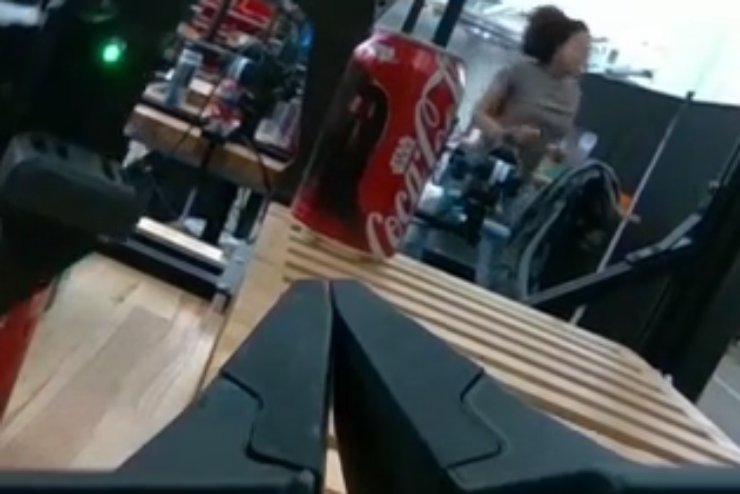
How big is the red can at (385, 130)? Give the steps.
Physical span ≈ 12.9 cm
Endpoints: (340, 243), (422, 43)
Apparent span = √((422 - 340)² + (243 - 43)²) = 216 px
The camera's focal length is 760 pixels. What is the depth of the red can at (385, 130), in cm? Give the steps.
Depth = focal length · physical span / apparent span = 760 · 12.9 / 216 = 45.4 cm
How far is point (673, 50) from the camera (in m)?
4.933
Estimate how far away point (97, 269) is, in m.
0.753
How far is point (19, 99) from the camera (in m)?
0.346
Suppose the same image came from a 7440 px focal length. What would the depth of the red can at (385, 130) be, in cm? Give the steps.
Depth = focal length · physical span / apparent span = 7440 · 12.9 / 216 = 444.3 cm
